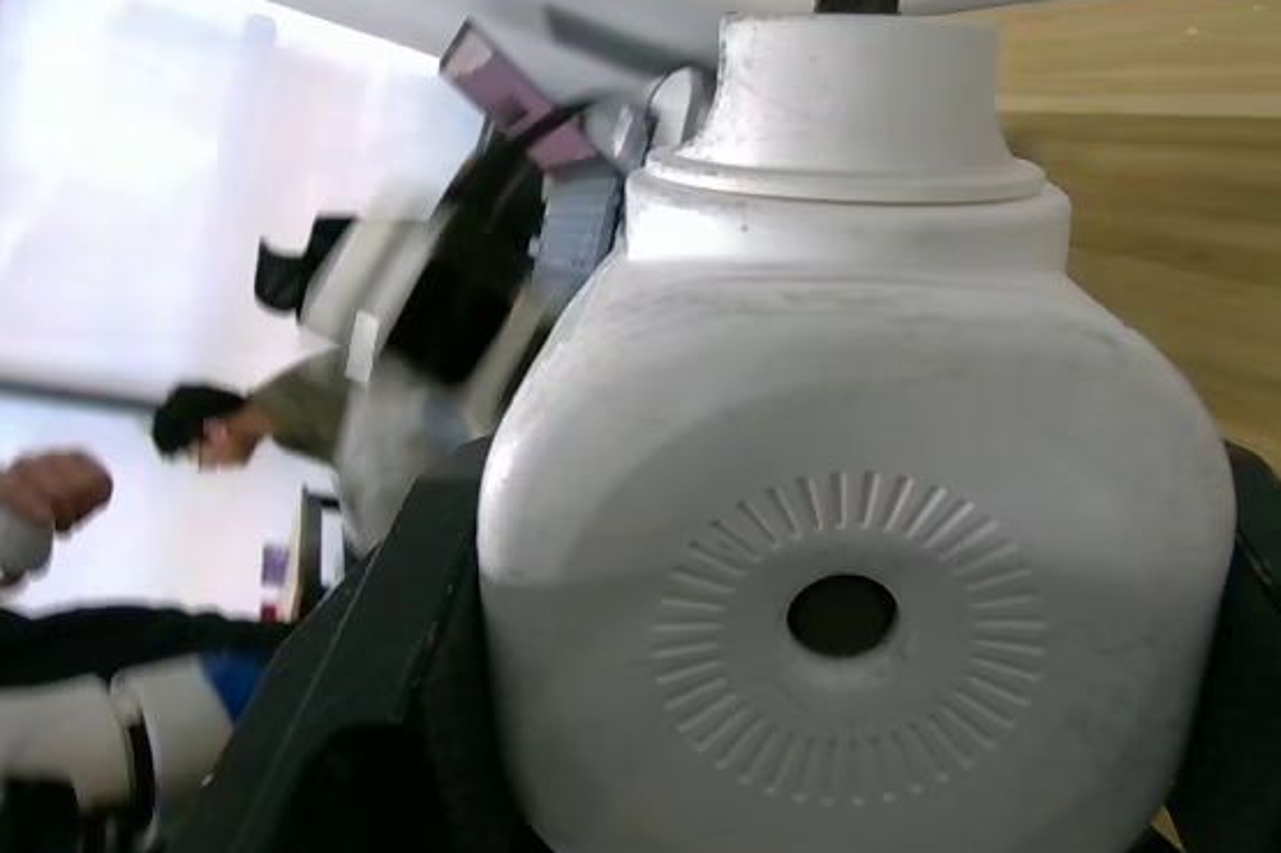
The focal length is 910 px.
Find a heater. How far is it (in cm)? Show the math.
Position in the image: (852, 576)
Edge pixels: (489, 456), (1224, 456)
Size in the image = 1224 - 489 = 735 px
True size ~ 5.5 cm
Depth = focal length * true size / size in the image = 910 * 5.5 / 735 = 6.8 cm
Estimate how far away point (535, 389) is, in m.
0.067
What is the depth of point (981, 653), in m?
0.068
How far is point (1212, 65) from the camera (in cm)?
34.1
